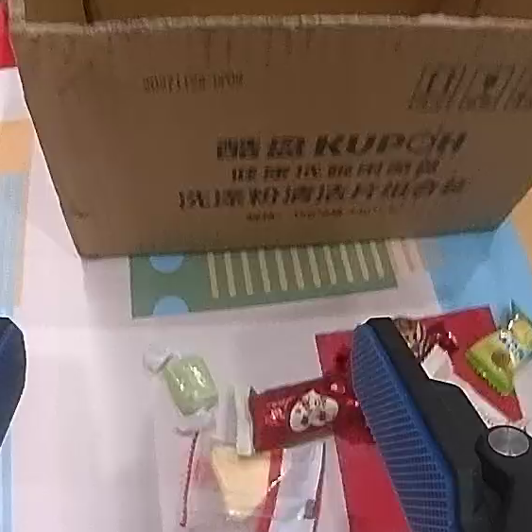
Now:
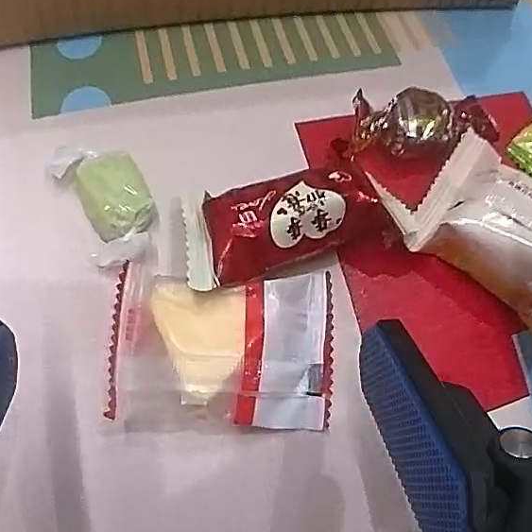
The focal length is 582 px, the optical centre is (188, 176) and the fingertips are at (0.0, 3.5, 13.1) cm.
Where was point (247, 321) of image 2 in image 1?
[271, 473]
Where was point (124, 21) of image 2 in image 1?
[200, 246]
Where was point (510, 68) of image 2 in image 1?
[482, 284]
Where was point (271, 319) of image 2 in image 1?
[285, 472]
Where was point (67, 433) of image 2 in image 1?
out of view
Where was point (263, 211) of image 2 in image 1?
[286, 408]
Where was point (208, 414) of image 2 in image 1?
[242, 527]
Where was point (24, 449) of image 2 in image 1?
out of view
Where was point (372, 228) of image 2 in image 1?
[355, 419]
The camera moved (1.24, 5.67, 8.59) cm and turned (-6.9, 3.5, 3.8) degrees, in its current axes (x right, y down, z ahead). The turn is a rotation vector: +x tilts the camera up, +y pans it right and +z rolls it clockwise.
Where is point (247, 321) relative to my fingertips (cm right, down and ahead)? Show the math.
Match in image 1: (271, 473)
Lens distortion: too large to triangulate
Estimated depth ≈ 14.4 cm
Right of the camera = (x − centre x) × depth / focal length = (247 − 188) × 14.4 / 582 = 1.5 cm
Down from the camera = (y − centre y) × depth / focal length = (321 − 176) × 14.4 / 582 = 3.6 cm
From the fingertips = (right, down, depth) − fingertips = (1.5, 3.6, 14.4) − (0.0, 3.5, 13.1) = (1.5, 0.1, 1.3) cm
Is that point where the fingertips would close? maybe
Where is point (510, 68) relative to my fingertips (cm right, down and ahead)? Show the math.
Match in image 1: (482, 284)
Lens distortion: too large to triangulate
Estimated depth ≈ 20.3 cm
Right of the camera ≈ 12.8 cm
Down from the camera ≈ -4.3 cm
From the fingertips = (right, down, depth) − fingertips = (12.8, -4.3, 20.3) − (0.0, 3.5, 13.1) = (12.8, -7.8, 7.2) cm
Is that point where the fingertips would close? no
